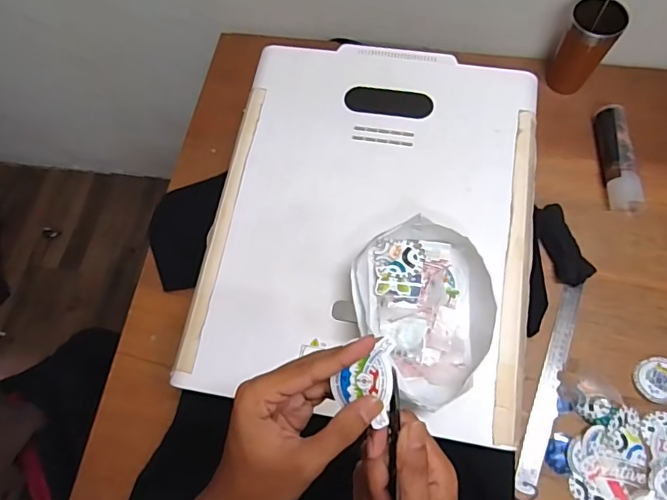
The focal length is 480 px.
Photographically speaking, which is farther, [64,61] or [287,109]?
[64,61]

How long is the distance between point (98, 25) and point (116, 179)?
51.7cm

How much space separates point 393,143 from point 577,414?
0.458 metres

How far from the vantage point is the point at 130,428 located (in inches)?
27.67

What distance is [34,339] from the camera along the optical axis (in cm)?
158.1

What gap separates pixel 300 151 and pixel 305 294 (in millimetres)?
198

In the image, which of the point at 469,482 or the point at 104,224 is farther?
the point at 104,224

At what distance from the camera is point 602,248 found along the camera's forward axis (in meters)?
0.746

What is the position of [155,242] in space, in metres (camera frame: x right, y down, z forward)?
(-0.293, -0.013, 0.786)

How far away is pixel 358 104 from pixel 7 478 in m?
0.811

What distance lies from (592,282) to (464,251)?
0.924 ft

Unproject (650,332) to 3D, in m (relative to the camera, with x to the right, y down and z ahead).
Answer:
(0.463, 0.121, 0.696)

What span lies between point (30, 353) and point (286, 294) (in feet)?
4.515

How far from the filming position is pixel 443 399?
50.1cm

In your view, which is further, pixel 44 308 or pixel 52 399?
pixel 44 308

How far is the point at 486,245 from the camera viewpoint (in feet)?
1.925

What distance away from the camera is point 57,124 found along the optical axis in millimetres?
1712

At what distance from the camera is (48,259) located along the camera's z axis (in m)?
1.685

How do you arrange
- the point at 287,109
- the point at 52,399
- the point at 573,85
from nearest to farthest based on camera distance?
the point at 287,109 → the point at 573,85 → the point at 52,399

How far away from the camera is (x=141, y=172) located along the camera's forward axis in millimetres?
1782

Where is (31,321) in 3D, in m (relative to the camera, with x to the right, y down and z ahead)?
(-1.019, 0.242, 1.609)

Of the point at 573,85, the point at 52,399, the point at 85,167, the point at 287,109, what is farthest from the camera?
the point at 85,167

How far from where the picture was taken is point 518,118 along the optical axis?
25.40 inches
